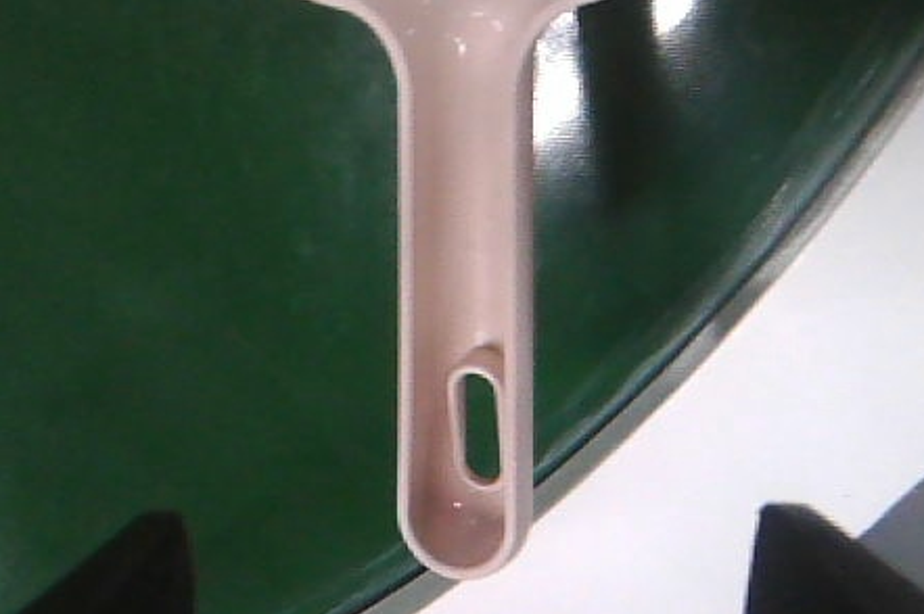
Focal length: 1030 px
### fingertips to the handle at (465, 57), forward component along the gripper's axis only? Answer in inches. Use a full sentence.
The forward offset of the handle at (465, 57) from the gripper's fingertips along the approach axis is 5 in.

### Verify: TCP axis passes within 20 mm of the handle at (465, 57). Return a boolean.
False

